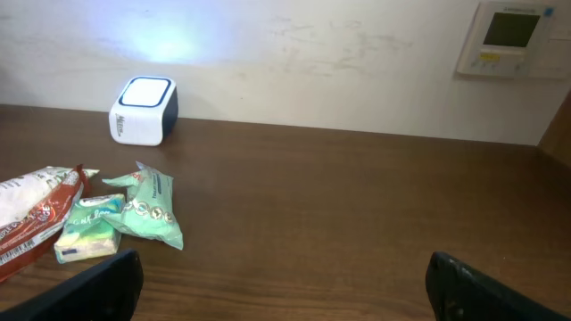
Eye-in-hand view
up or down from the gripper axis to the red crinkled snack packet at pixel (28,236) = down
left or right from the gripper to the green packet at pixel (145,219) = left
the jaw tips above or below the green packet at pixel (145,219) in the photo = below
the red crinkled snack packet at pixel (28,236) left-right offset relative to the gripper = left: 0.245 m
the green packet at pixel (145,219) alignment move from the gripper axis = left: 0.143 m; down: 0.110 m
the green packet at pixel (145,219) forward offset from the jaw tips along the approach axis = 0.173 m
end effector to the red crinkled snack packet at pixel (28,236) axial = 0.146 m
